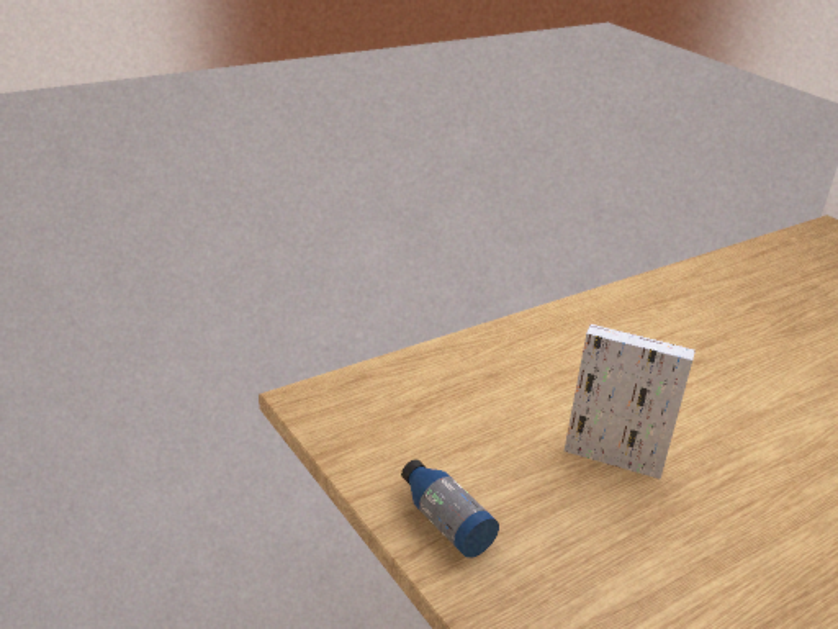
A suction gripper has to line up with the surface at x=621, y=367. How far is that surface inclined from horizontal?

90 degrees.

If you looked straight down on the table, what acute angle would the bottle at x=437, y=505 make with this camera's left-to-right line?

54 degrees.

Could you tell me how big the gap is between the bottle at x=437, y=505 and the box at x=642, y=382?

0.187 metres.

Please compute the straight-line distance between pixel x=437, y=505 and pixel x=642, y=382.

0.297 metres.

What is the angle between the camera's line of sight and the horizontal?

32 degrees.

